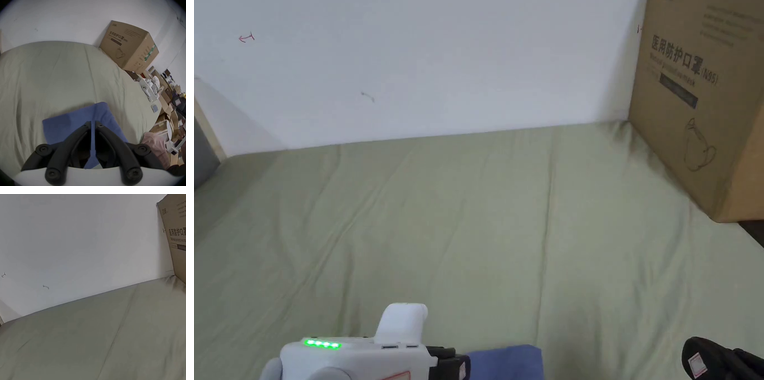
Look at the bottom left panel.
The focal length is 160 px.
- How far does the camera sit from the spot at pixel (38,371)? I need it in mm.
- 504 millimetres
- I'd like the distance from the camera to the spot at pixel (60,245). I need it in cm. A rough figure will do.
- 113 centimetres
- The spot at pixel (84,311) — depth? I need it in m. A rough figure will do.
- 0.91 metres
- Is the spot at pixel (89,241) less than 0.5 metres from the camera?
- no
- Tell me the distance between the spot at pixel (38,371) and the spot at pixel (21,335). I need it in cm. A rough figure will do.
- 47 centimetres
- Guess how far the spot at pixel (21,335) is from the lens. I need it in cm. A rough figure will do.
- 90 centimetres
